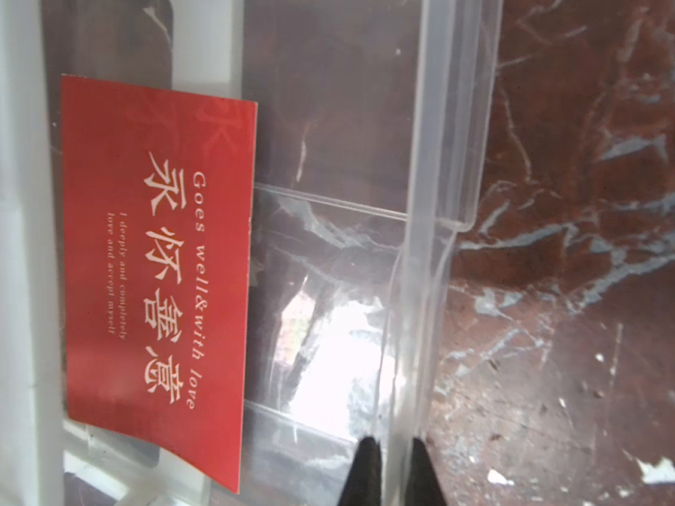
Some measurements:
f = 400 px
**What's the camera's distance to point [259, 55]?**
Close to 144 millimeters.

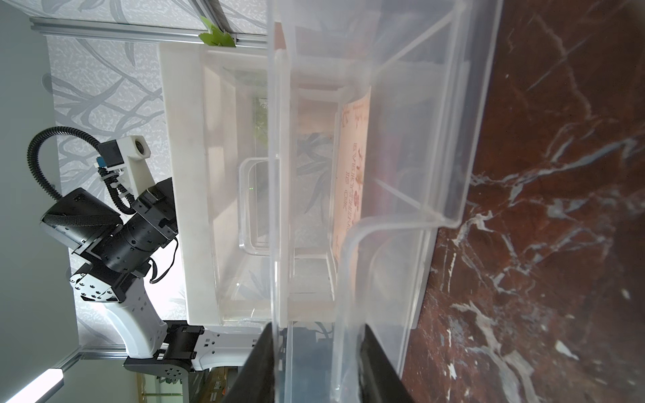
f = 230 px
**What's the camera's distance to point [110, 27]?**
Close to 685 millimeters.

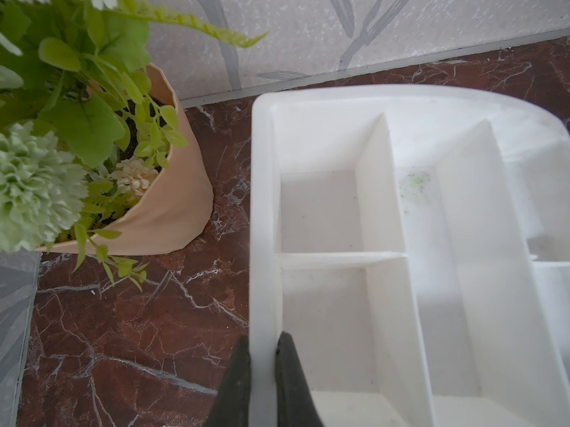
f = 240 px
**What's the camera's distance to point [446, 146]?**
Close to 162 millimeters.

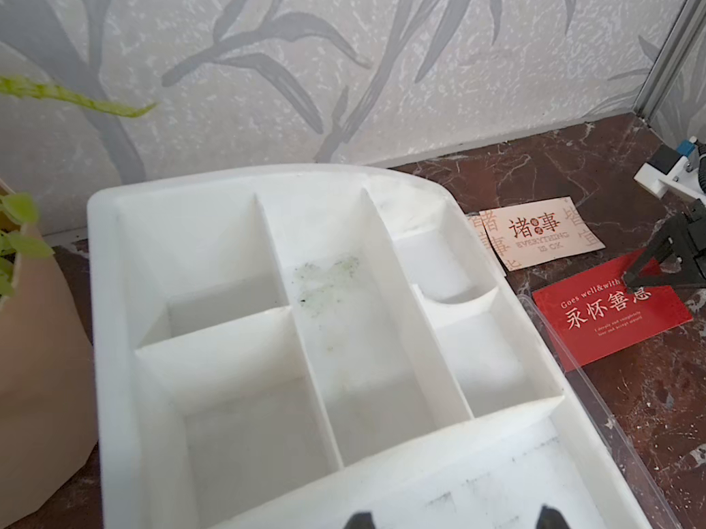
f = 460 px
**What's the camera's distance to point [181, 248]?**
Close to 227 millimeters.

